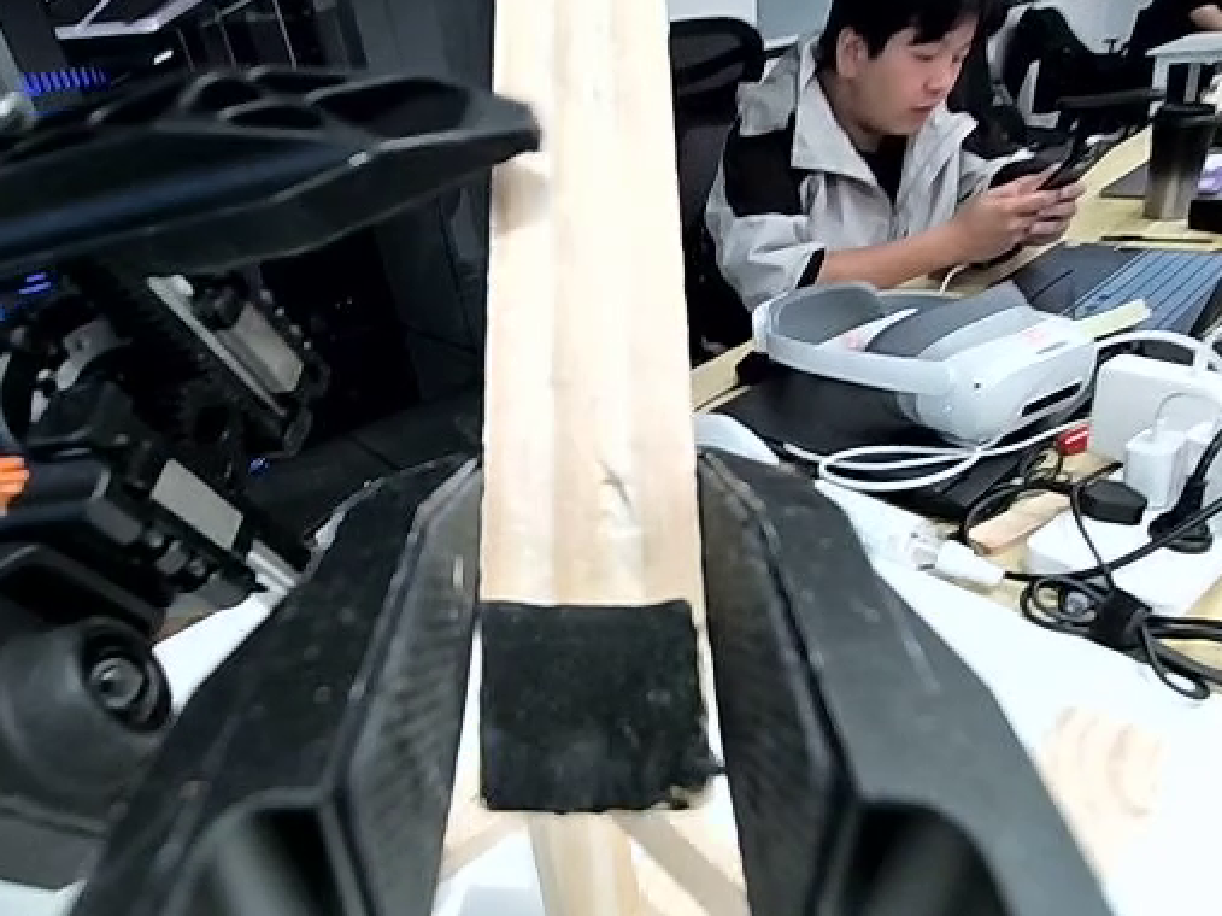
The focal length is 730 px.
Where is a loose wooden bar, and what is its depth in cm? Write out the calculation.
Position in the image: (572, 239)
Opposite edges: (485, 401), (690, 401)
Size in the image = 690 - 485 = 205 px
Actual size ≈ 2.9 cm
Distance = focal length · actual size / size in the image = 730 · 2.9 / 205 = 10.3 cm
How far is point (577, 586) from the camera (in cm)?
9.1
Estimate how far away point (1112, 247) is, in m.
1.053
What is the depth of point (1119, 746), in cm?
38.3
